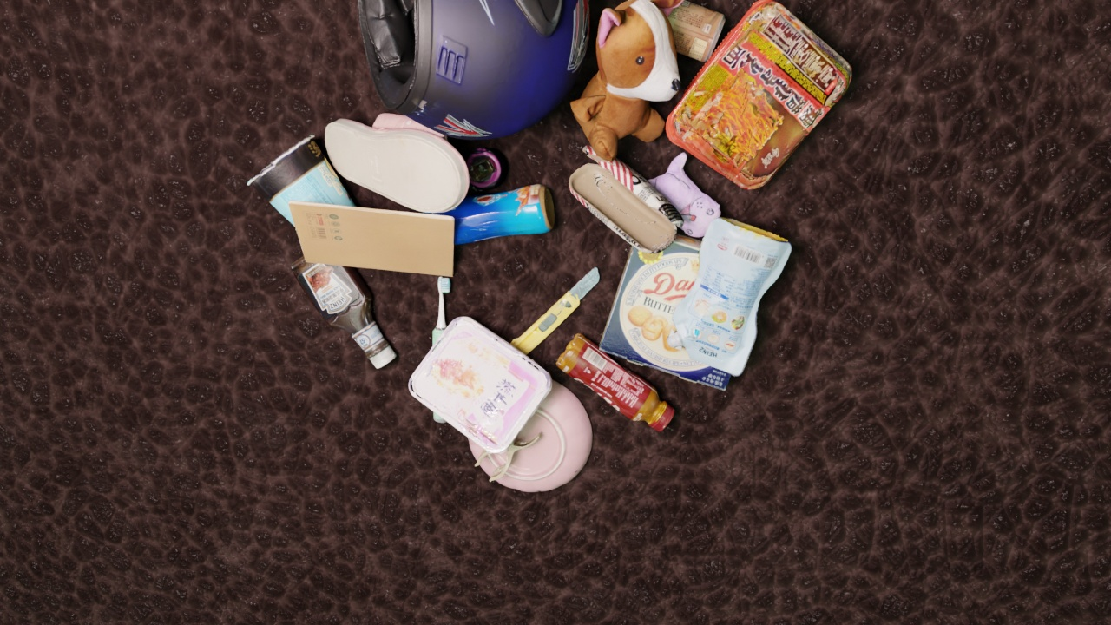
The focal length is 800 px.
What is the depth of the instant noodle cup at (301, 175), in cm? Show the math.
Edges: (309, 136), (354, 206)
Actual size ≈ 11.4 cm
Size in pixels = √((354 - 309)² + (206 - 136)²) = 83 px
Depth = focal length · actual size / size in pixels = 800 · 11.4 / 83 = 109.9 cm
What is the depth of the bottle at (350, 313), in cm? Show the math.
Edges: (301, 257), (381, 367)
Actual size ≈ 19.9 cm
Size in pixels = √((381 - 301)² + (367 - 257)²) = 136 px
Depth = focal length · actual size / size in pixels = 800 · 19.9 / 136 = 117.1 cm
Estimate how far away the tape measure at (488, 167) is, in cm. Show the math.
Edges: (485, 148), (485, 191)
Actual size ≈ 5.8 cm
Size in pixels = 191 - 148 = 43 px
Depth = focal length · actual size / size in pixels = 800 · 5.8 / 43 = 107.9 cm
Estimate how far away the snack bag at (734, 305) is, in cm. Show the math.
Edges: (754, 226), (700, 362)
Actual size ≈ 18.6 cm
Size in pixels = √((754 - 700)² + (362 - 226)²) = 146 px
Depth = focal length · actual size / size in pixels = 800 · 18.6 / 146 = 101.9 cm
